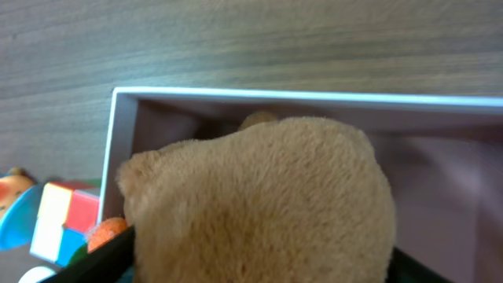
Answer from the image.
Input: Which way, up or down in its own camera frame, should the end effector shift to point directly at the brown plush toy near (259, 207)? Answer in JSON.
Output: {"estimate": "up"}
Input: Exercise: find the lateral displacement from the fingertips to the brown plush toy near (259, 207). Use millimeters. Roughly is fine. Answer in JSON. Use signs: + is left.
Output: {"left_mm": -3}
